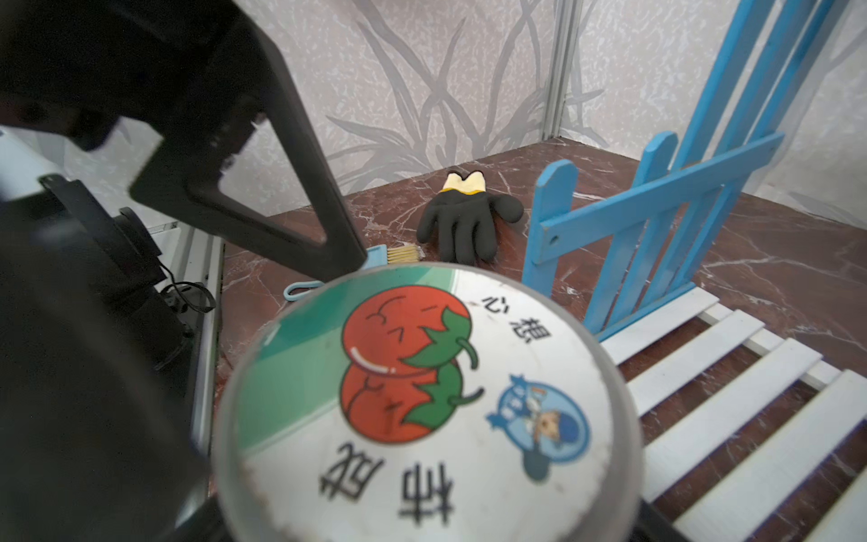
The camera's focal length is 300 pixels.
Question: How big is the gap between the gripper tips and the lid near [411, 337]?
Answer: The lid near [411, 337] lies roughly 4.3cm from the fingertips.

